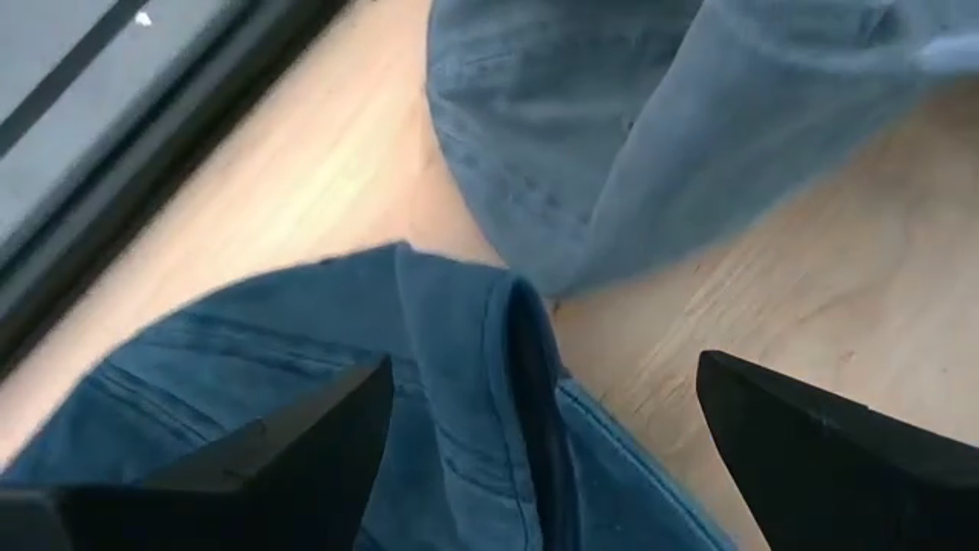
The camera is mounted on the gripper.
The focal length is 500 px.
quick check: the dark blue hat near <458, 414> left or right of the tool tip
Answer in a sentence. Answer: Compared with the jaws, the dark blue hat near <458, 414> is off to the left.
Tell me the distance from the viewpoint to the dark blue hat near <458, 414>. Answer in a sentence. Answer: The dark blue hat near <458, 414> has a depth from the camera of 0.119 metres.
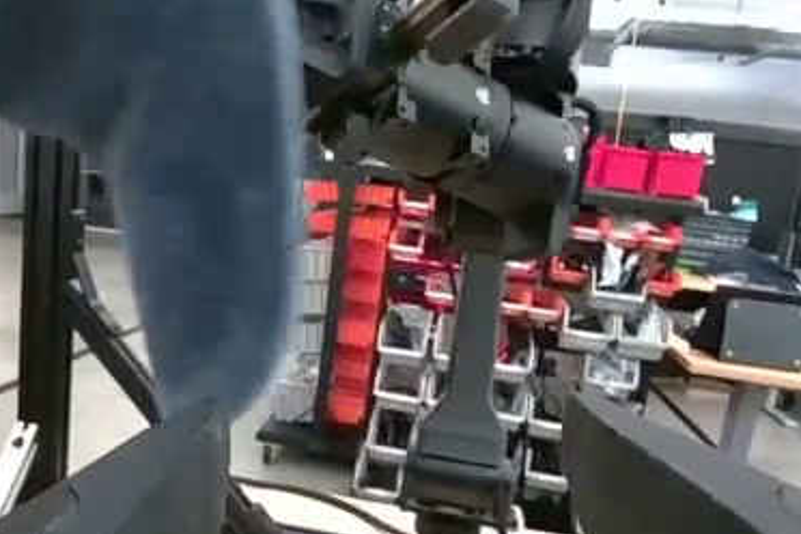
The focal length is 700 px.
quick check: the hat near <149, 128> left or right of the tool tip
Answer in a sentence. Answer: Compared with the jaws, the hat near <149, 128> is off to the left.
Tell me the distance from the viewpoint to the hat near <149, 128>. Answer in a sentence. Answer: The hat near <149, 128> has a depth from the camera of 0.151 metres.
